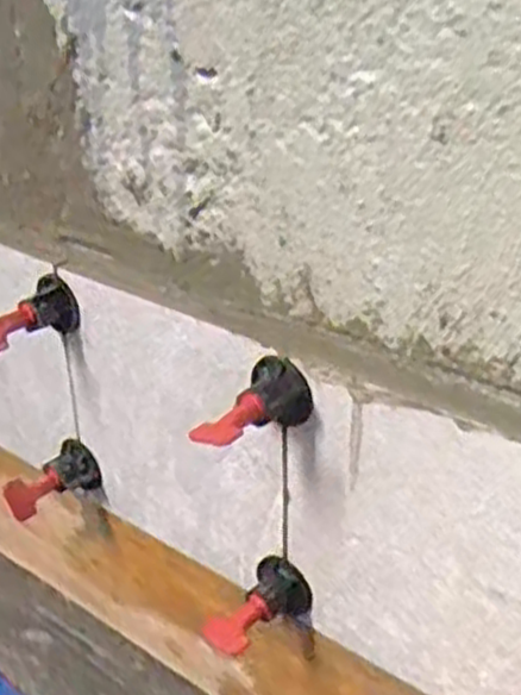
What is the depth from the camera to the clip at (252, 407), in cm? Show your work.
Opposite edges: (287, 358), (205, 445)
Actual size across the view ≈ 5.0 cm
Apparent size = √((287 − 205)² + (445 − 358)²) = 120 px
Focal length ≈ 890 px
Distance from the camera = focal length × actual size ÷ apparent size = 890 × 5.0 ÷ 120 = 37.1 cm
